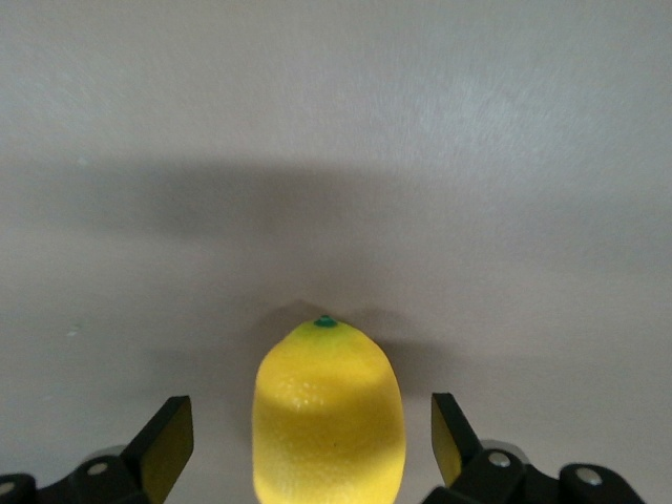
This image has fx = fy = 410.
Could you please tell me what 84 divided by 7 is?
84 divided by 7 is 12.
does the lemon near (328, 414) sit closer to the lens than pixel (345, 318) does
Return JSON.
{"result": true}
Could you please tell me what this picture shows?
It shows a yellow lemon, possibly artificial, with a green tip, lying between the two black jaws of a gripper.
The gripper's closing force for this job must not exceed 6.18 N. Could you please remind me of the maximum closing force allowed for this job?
The maximum closing force allowed is 6.18 N.
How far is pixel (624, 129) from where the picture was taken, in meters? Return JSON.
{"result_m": 0.165}
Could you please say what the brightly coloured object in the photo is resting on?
A plain greyish surface
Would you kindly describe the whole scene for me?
A yellow lemon with a small green tip lies on a plain, pale grey surface at the bottom of the view. The dark jaws of a gripper are on either side of it, and soft shadows fall across the otherwise empty surface.
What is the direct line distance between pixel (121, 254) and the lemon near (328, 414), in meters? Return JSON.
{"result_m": 0.122}
